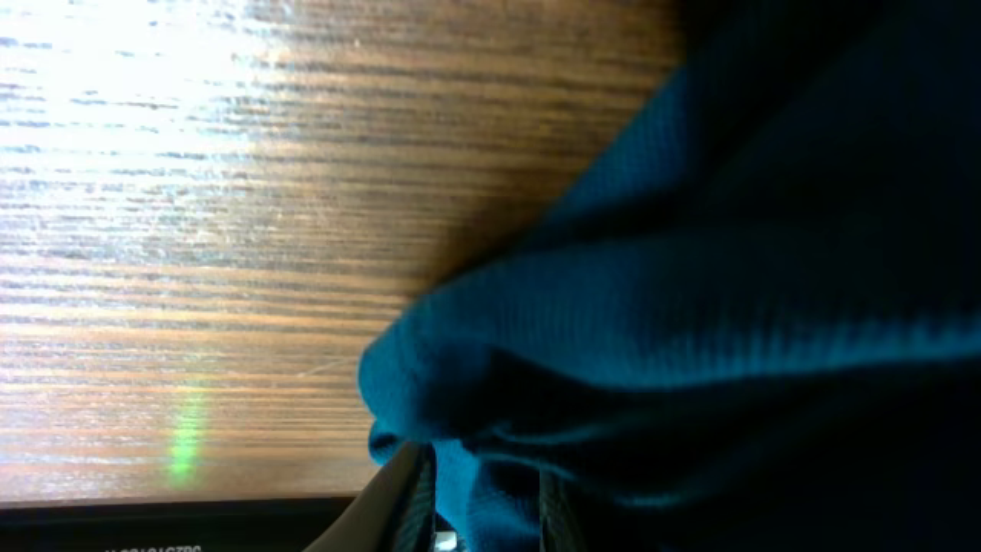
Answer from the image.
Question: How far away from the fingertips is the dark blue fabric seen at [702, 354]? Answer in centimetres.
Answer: 4.6 centimetres

